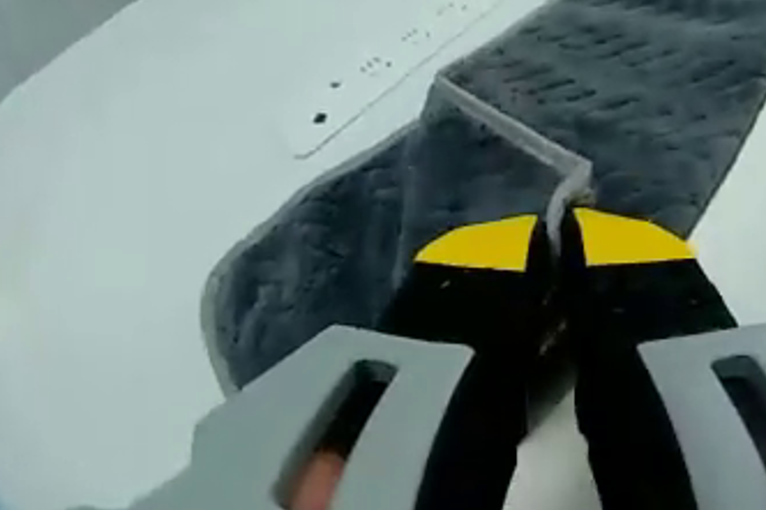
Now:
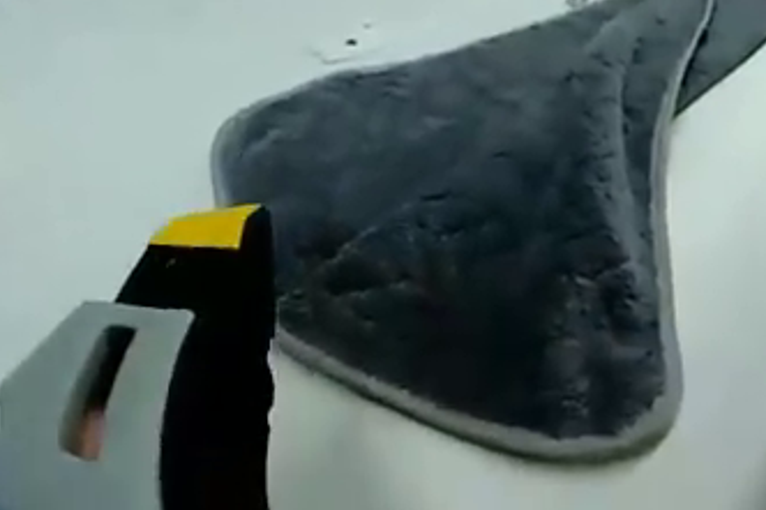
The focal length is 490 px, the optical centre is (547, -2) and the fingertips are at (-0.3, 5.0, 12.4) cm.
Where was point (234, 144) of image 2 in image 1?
[225, 318]
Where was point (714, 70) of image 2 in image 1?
out of view
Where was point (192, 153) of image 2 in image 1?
[187, 332]
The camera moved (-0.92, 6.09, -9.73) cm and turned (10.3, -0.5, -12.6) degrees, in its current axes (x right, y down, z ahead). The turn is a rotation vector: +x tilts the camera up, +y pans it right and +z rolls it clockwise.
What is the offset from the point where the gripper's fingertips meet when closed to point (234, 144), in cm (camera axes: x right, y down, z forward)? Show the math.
Same point in image 1: (225, 318)
Lens distortion: too large to triangulate
Depth by eye ≈ 23.6 cm
Right of the camera ≈ -18.5 cm
Down from the camera ≈ 8.6 cm
Offset = (right, down, depth) - fingertips = (-18.5, 8.6, 23.6) - (-0.3, 5.0, 12.4) = (-18.2, 3.6, 11.2) cm
Is that point where the fingertips would close? no
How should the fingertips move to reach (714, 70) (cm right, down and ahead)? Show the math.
Same point in image 1: out of view, so can't triangulate
Depth by eye ≈ 35.5 cm
Right of the camera ≈ 12.7 cm
Down from the camera ≈ 5.5 cm
Offset = (right, down, depth) - fingertips = (12.7, 5.5, 35.5) - (-0.3, 5.0, 12.4) = (13.0, 0.5, 23.1) cm
Is that point where the fingertips would close? no
